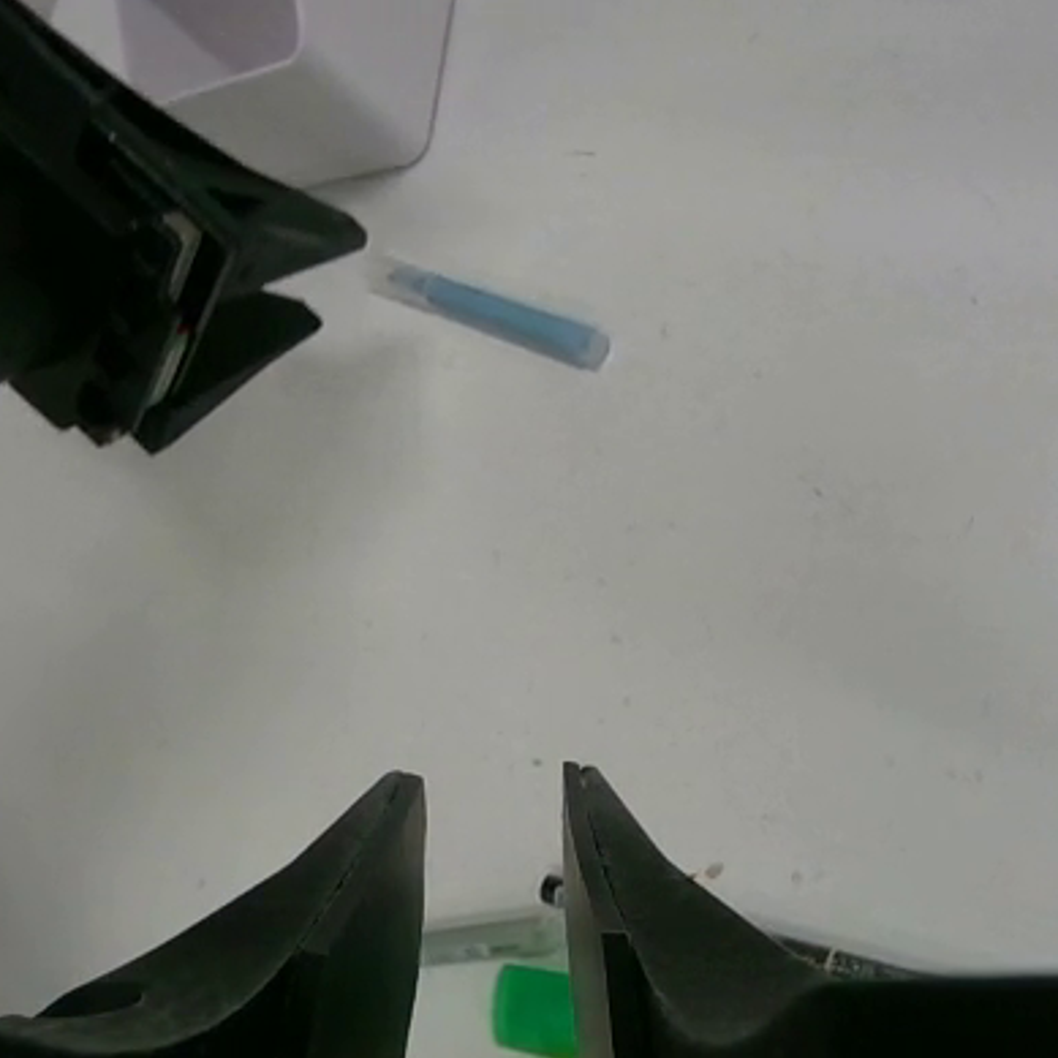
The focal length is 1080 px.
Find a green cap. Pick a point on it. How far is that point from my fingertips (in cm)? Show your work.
Where the fingertips would meet: at (492, 791), depth ≈ 14.9 cm
Green cap: at (534, 999), depth ≈ 32.5 cm
Forward = object depth - fingertip depth = 32.5 - 14.9 = 17.6 cm
Right of the fingertips ≈ 0.7 cm
Down from the fingertips ≈ 8.6 cm
Total distance = sqrt(forward^2 + right^2 + down^2) = sqrt(17.6^2 + 0.7^2 + 8.6^2) = 19.6 cm
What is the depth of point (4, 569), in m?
0.540
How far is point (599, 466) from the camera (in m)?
0.358
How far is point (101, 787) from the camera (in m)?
0.472
